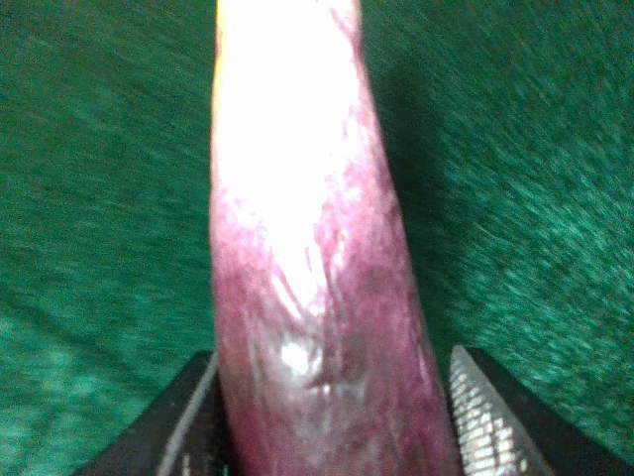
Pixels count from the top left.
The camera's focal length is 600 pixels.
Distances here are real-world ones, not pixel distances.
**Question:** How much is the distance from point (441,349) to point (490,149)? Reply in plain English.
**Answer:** ~2.8 inches

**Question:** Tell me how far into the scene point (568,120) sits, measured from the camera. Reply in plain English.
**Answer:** It's about 8.1 inches away.

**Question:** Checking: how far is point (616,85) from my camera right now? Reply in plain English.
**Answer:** It's roughly 8.1 inches from the lens.

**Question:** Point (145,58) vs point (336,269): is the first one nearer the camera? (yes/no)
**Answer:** No

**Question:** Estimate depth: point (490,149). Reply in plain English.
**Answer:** Estimated at 8.1 inches.

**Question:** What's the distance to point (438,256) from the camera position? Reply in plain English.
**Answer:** The depth is 8.2 inches.

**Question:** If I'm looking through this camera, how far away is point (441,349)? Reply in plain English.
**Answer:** Its depth is about 8.3 inches.

